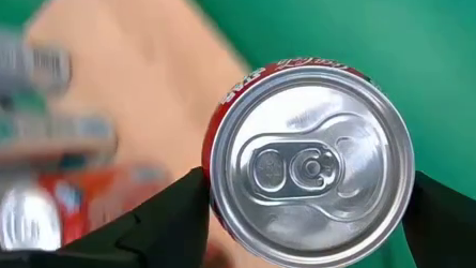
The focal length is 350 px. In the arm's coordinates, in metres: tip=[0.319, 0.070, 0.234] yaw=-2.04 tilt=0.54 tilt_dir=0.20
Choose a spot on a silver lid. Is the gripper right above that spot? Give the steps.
Silver lid: at (309, 168)
Spot straight below the gripper: (304, 184)
Offset right in the picture ≈ 0.005 m
Offset up in the picture ≈ 0.006 m
Picture right, in the arm's axes = (cos(yaw), sin(yaw)) = (cos(-2.04), sin(-2.04)) = (-0.452, -0.892)
Picture up, in the arm's axes = (-sin(yaw), cos(yaw)) = (0.892, -0.452)
Move = offset right × picture right + offset up × picture up = 0.005 × (-0.452, -0.892) + 0.006 × (0.892, -0.452) = (0.003, -0.007) m
New position = tip + move = (0.319, 0.070) + (0.003, -0.007) = (0.322, 0.063) m
Distance to move = √(0.003² + (-0.007)²) = 0.008 m
Lined up (within 0.02 m)? 0.008 < 0.02, so yes
